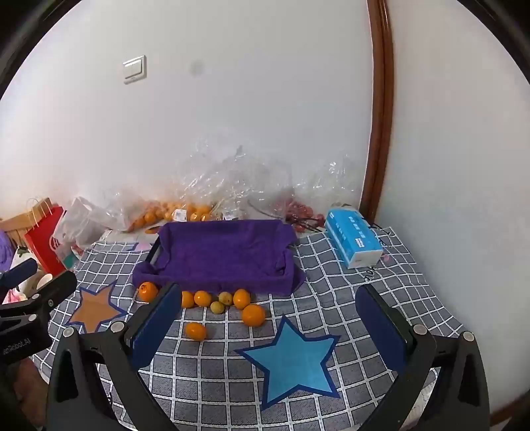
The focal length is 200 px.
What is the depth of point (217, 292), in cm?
37.8
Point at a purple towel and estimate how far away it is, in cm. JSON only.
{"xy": [210, 256], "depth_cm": 46.6}
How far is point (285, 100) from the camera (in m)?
0.525
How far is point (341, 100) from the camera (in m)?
0.529
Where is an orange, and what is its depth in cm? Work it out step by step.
Location: (252, 316)
Endpoints: (241, 315), (265, 315)
Span in pixels = 265 - 241 = 24 px
Physical span: about 4.0 cm
Distance from the camera = focal length * physical span / span in pixels = 200 * 4.0 / 24 = 33.3 cm
